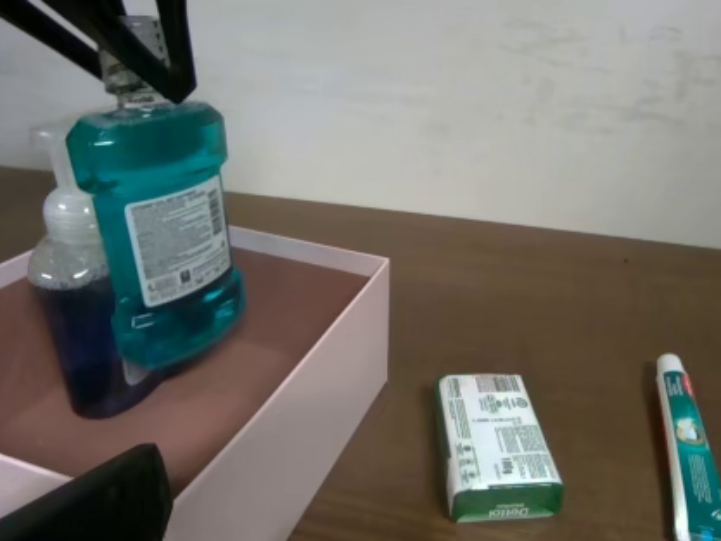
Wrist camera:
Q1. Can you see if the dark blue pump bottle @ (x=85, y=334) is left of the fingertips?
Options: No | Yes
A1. Yes

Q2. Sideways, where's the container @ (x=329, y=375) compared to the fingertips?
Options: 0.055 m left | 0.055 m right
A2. 0.055 m left

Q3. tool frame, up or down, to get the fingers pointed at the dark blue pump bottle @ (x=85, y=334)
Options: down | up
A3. down

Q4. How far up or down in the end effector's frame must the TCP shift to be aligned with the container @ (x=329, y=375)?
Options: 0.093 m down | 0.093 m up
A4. 0.093 m down

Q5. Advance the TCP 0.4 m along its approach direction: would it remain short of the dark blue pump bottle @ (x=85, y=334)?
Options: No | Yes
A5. No

